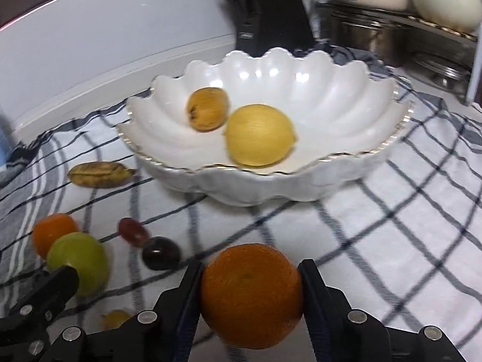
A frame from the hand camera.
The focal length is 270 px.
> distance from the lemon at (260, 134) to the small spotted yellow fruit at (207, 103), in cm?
10.2
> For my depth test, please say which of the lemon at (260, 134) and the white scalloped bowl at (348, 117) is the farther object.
white scalloped bowl
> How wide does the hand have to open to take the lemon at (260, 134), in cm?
5.9
